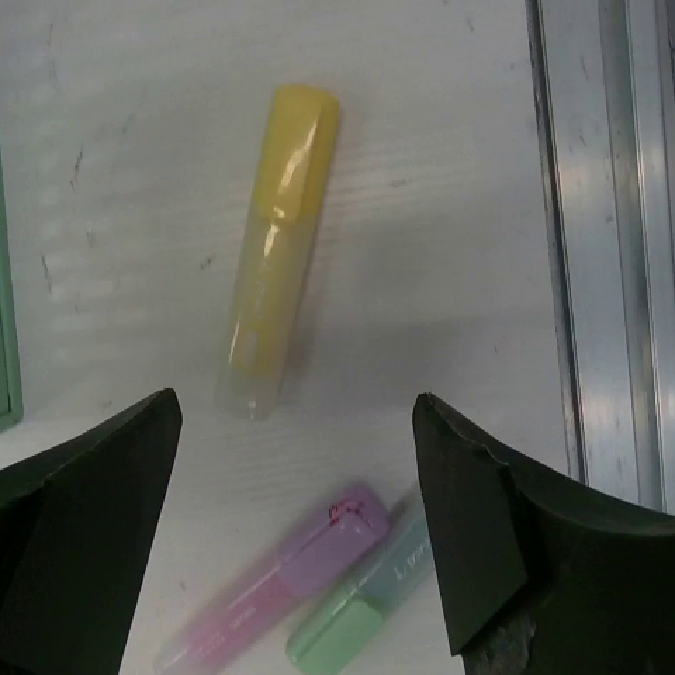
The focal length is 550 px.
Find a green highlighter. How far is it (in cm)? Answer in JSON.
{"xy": [367, 598], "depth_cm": 21.2}
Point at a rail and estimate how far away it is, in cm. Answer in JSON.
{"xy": [606, 239], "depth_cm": 20.2}
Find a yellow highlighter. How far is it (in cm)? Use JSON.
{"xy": [276, 253], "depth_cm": 19.1}
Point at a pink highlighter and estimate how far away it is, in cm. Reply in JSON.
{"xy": [276, 584], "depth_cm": 21.6}
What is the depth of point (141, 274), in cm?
20.9
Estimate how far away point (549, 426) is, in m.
0.207
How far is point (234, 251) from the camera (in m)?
0.205
